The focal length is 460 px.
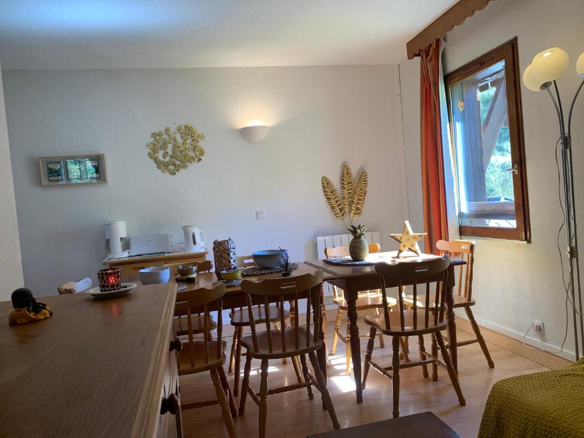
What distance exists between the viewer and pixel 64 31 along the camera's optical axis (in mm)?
3348

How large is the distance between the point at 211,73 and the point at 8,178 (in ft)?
7.63

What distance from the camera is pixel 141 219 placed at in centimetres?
435

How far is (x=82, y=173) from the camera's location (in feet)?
13.9

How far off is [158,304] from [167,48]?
3.27 meters

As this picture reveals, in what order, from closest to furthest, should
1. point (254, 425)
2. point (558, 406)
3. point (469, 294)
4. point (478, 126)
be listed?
point (558, 406), point (254, 425), point (469, 294), point (478, 126)

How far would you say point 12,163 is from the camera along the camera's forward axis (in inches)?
163

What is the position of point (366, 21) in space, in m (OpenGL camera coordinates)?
(0.60, 1.58, -3.66)

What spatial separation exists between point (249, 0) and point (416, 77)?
2056mm

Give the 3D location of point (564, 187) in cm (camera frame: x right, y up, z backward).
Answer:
(157, 18, -263)

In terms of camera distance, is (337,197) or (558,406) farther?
(337,197)

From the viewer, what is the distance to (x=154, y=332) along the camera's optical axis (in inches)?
33.8

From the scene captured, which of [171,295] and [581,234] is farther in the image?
[581,234]

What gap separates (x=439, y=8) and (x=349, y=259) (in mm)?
2056

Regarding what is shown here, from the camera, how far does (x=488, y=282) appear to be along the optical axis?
365 centimetres

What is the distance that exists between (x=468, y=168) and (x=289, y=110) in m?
1.84

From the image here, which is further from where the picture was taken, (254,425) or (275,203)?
(275,203)

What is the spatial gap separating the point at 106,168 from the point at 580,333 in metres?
3.97

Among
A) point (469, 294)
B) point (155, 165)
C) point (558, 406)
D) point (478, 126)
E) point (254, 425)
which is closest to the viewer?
point (558, 406)

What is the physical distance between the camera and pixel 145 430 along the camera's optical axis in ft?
1.57

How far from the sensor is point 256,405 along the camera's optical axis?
9.18 feet

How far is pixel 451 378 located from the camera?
8.45 feet

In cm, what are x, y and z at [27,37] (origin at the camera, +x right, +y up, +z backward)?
(-197, 135, -340)
